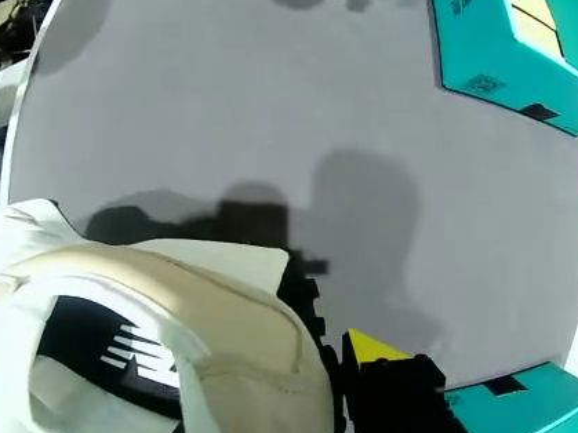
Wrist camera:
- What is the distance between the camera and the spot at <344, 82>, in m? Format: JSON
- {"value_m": 0.296}
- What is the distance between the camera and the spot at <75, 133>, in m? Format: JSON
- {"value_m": 0.295}
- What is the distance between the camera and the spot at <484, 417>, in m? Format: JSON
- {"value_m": 0.229}
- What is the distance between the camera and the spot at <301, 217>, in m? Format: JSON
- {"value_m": 0.300}
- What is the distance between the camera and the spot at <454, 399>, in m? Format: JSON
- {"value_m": 0.283}
